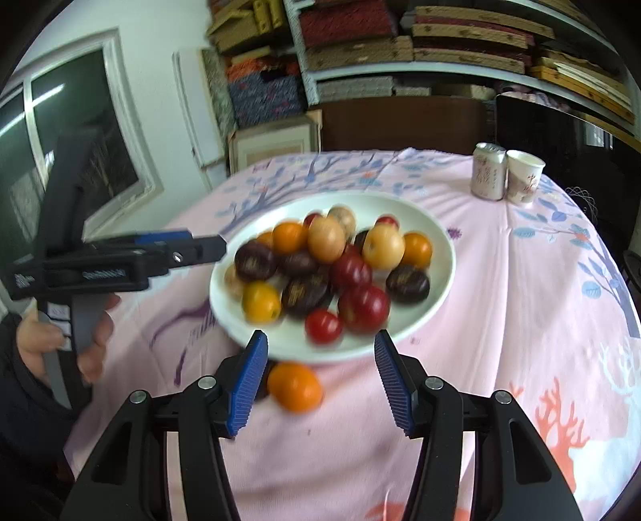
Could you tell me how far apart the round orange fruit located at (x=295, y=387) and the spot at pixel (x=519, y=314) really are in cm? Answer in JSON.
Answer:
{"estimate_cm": 20.8}
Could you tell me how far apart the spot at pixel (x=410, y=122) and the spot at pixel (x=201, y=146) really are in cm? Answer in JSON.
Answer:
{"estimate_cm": 121.3}
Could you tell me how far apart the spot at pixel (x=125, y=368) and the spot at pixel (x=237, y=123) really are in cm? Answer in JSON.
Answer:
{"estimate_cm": 170.2}
